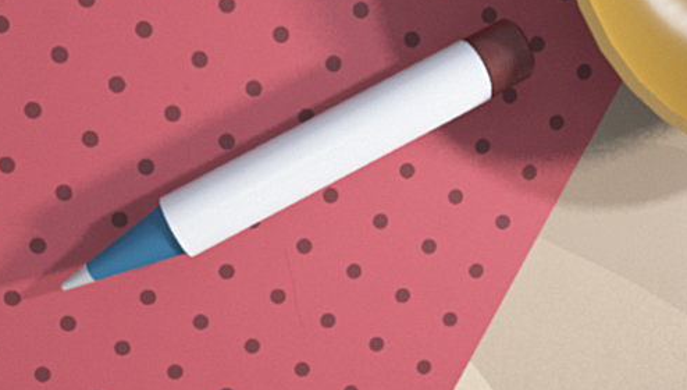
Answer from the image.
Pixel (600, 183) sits 20 cm from the camera.
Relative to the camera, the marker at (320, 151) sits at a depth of 17 cm.
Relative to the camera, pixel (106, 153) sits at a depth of 18 cm.
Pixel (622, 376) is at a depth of 20 cm.
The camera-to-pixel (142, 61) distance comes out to 18 cm.
